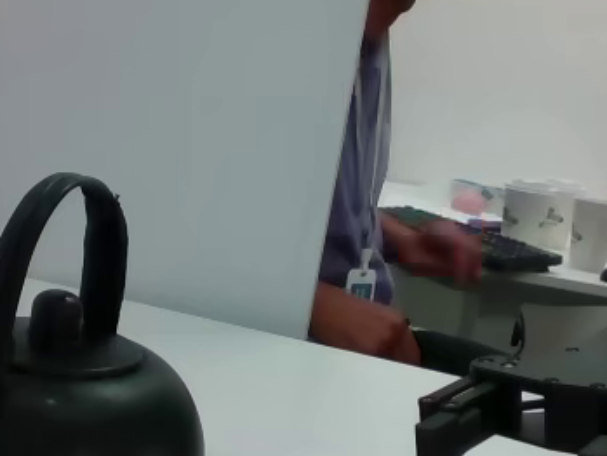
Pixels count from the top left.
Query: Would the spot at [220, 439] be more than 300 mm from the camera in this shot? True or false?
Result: True.
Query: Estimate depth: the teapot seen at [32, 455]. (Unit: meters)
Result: Approx. 0.358 m.
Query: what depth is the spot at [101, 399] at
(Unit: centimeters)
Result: Approx. 37.9 cm.
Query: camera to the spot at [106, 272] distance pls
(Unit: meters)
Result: Approx. 0.439 m.
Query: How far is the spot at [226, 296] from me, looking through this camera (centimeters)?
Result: Approx. 87.0 cm.
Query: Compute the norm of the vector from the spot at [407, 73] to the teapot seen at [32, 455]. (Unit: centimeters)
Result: Approx. 211.9 cm.
